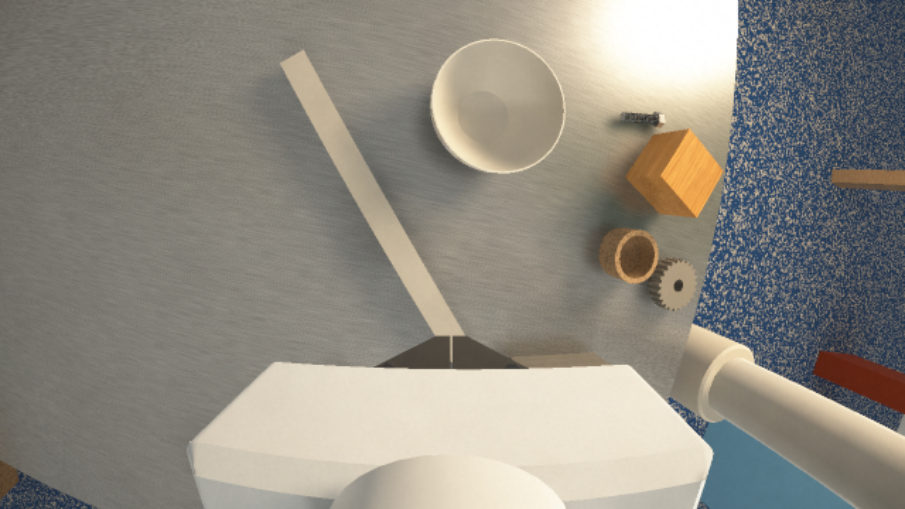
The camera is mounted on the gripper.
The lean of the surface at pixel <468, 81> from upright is 50°.
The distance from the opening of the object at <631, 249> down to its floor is 2.1 cm.
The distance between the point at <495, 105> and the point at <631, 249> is 16.4 cm.
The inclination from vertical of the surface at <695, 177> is 90°.
